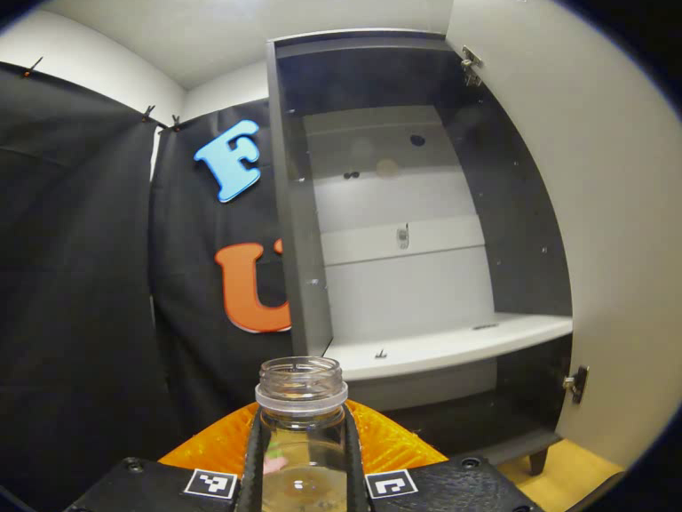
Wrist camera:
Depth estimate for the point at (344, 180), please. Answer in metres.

I'd estimate 0.572 metres.

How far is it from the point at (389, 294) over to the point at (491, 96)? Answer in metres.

Close to 0.451 metres.

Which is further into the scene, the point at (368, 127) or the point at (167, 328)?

The point at (167, 328), I'd say.

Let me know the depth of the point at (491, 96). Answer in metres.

That's 0.347 metres.

